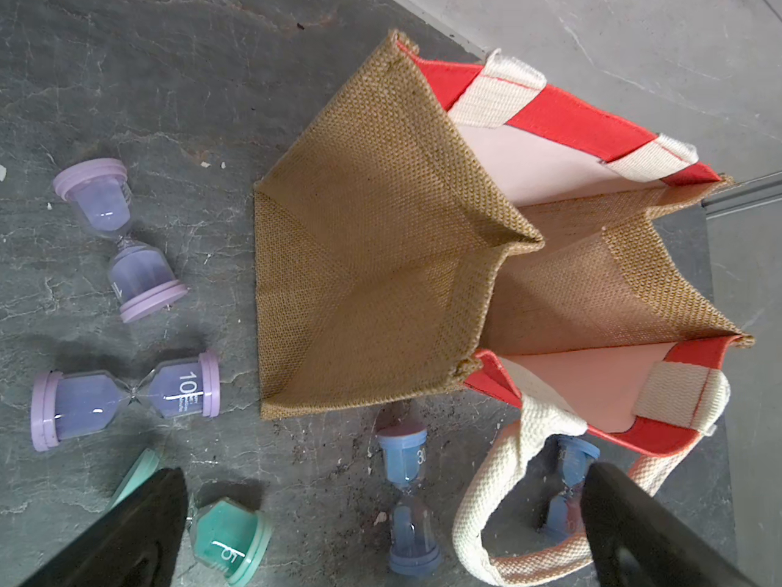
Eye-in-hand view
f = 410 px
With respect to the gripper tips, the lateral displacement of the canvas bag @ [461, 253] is 3.5 centimetres right.
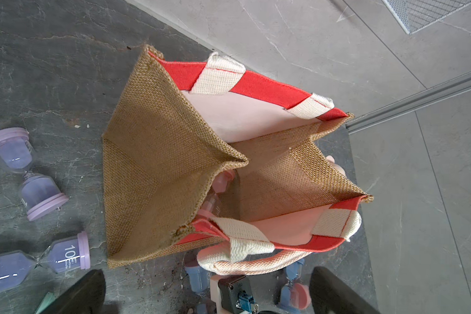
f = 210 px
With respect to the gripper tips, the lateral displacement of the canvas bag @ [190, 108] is 1.2 centimetres left.
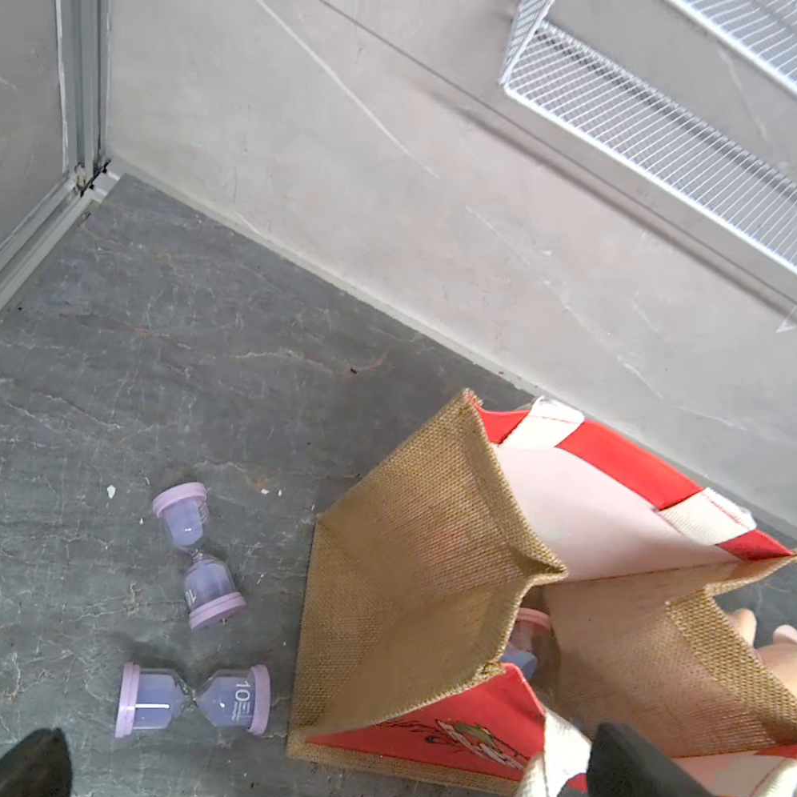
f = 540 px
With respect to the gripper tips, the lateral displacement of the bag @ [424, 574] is 6.2 centimetres right.
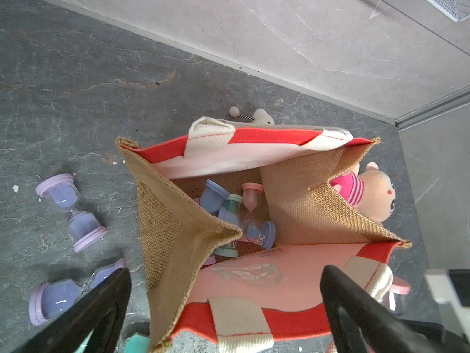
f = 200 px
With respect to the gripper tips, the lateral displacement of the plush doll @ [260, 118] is 7.6 centimetres right.
